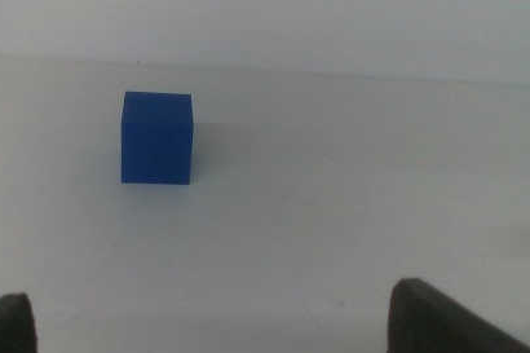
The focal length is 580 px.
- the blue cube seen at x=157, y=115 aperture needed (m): 0.05
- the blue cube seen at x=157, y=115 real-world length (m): 0.07
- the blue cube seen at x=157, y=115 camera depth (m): 0.42
